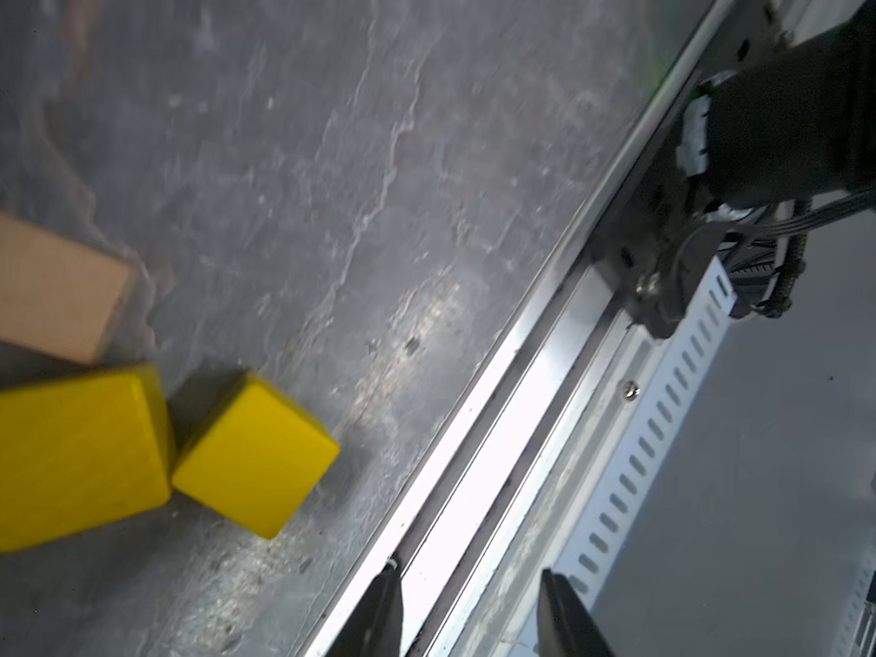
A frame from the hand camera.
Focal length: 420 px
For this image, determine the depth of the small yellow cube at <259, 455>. It's roughly 4.2 inches from the lens.
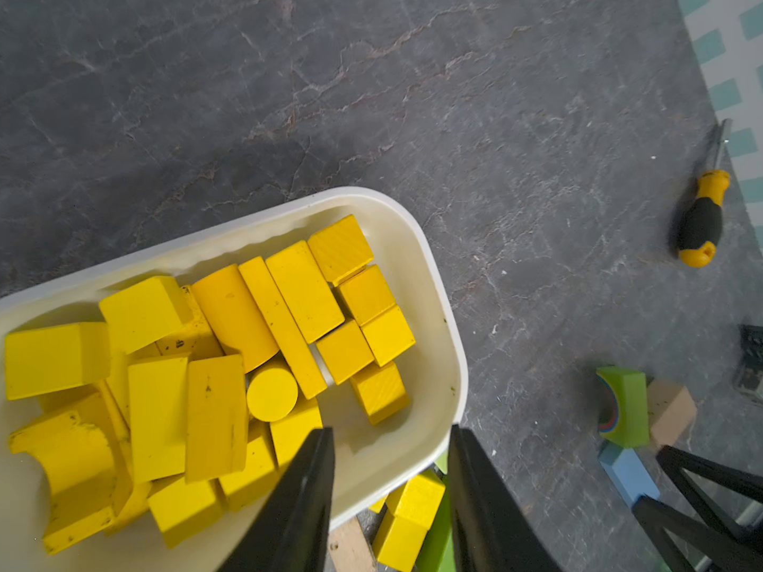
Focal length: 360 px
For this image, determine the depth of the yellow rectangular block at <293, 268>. It's roughly 8.9 inches from the lens.
